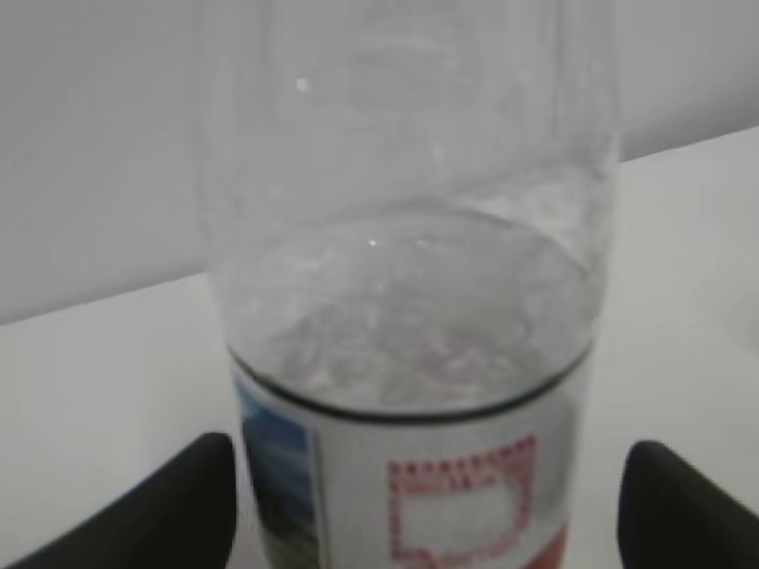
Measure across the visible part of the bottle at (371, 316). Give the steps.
Real size ≈ 18.4 cm
Edge pixels: (222, 316), (595, 316)
Apparent size = 595 - 222 = 373 px
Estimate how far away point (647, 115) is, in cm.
55.8
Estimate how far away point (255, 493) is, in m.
0.11
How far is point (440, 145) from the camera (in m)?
0.45
